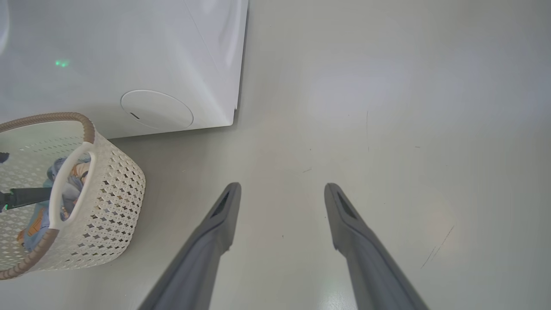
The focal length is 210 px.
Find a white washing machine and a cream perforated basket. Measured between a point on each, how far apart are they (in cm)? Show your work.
White washing machine: pixel (129, 61), depth ≈ 24.6 cm
Cream perforated basket: pixel (85, 240), depth ≈ 25.6 cm
Difference in the image plane ≈ 22.9 cm
Depth difference = 25.6 - 24.6 = 1.0 cm
Straight-line distance = √(difference in the image plane² + depth difference²) = √(22.9² + 1.0²) = 22.9 cm
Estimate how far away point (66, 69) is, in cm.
25.0
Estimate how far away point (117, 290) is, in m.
0.302
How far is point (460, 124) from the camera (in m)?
0.318
